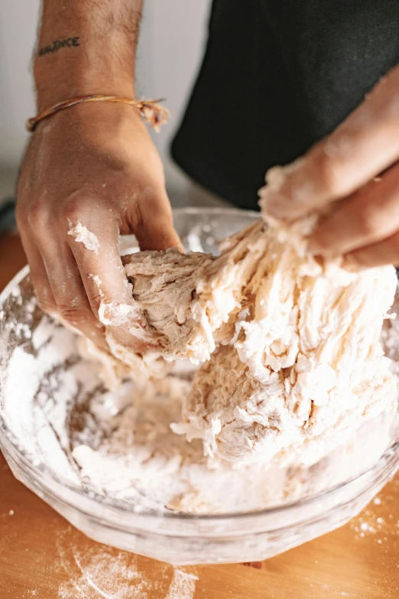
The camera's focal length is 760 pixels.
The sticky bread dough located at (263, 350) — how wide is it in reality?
0.155 m
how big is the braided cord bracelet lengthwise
0.095 m
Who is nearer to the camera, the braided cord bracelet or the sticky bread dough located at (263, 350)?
the sticky bread dough
